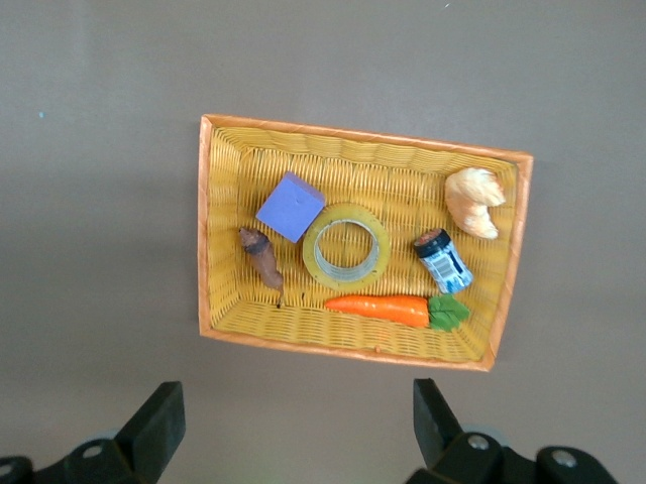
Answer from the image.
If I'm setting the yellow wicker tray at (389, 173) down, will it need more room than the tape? yes
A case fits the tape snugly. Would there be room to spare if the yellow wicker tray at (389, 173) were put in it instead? no
